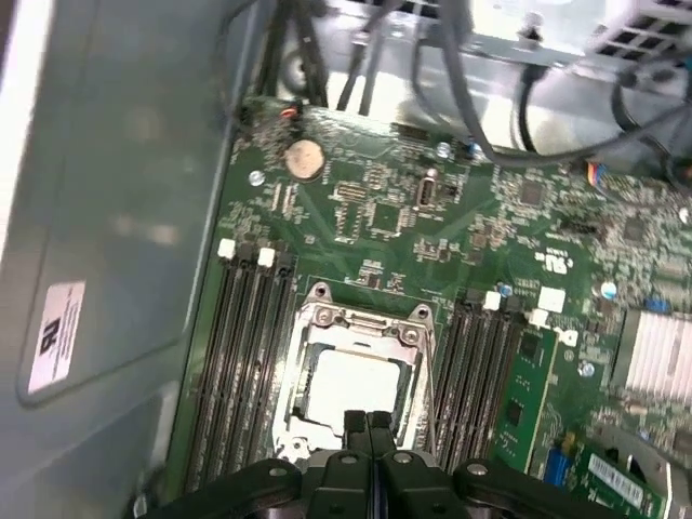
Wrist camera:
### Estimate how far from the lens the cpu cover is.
22.4 centimetres

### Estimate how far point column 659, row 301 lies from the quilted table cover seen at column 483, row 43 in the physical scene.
no quilted table cover in this image

